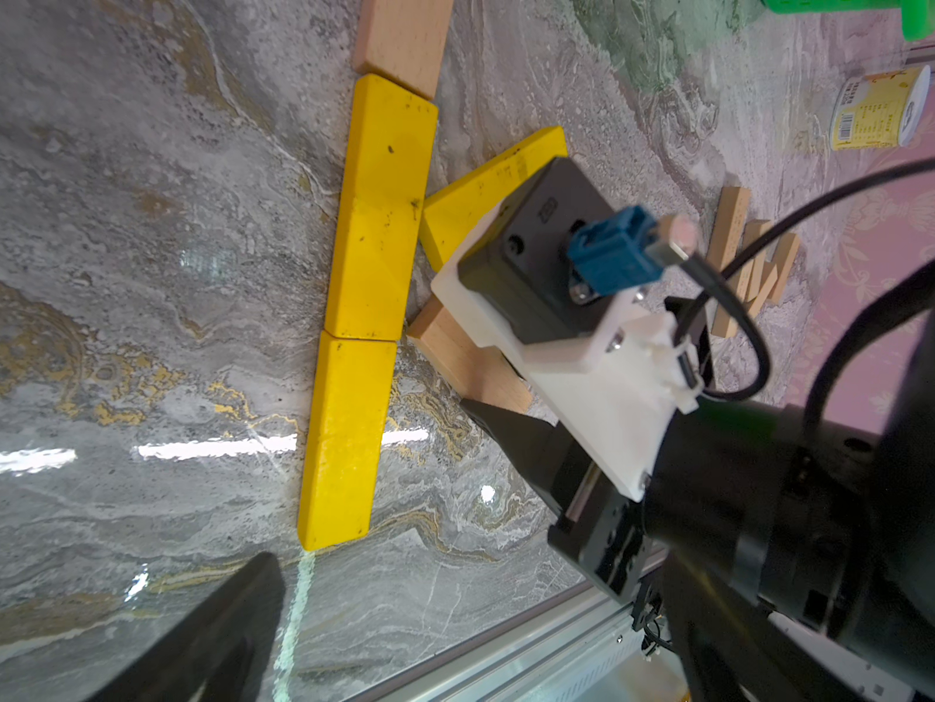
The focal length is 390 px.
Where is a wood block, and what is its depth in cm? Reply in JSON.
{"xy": [402, 43], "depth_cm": 14.2}
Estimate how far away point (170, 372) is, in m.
0.14
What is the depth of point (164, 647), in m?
0.07
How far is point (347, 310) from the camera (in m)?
0.15
